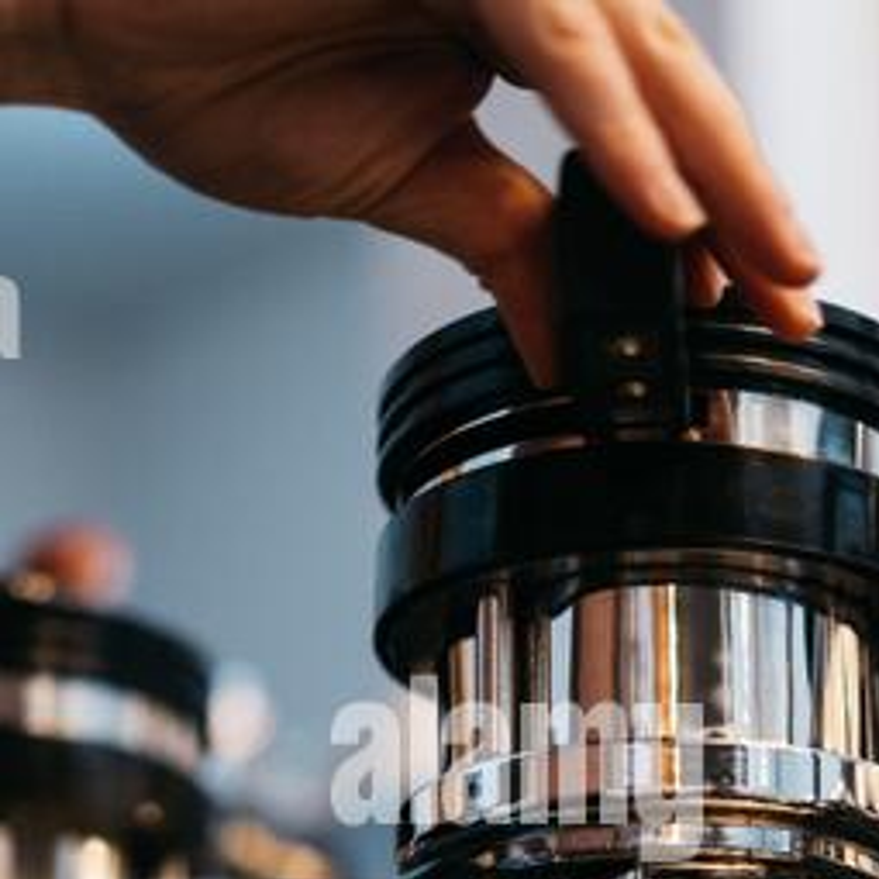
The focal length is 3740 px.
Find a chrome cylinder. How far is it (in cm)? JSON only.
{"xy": [677, 653], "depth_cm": 54.5}
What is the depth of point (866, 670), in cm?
55.8
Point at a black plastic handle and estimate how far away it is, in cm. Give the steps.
Pixel: (618, 311)
Endpoints: (577, 153), (646, 429)
Apparent size = √((646 − 577)² + (429 − 153)²) = 284 px
True size ≈ 4.0 cm
Depth = focal length × true size ÷ apparent size = 3740 × 4.0 ÷ 284 = 52.7 cm
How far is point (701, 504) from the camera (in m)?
0.540
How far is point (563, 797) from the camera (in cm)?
54.3
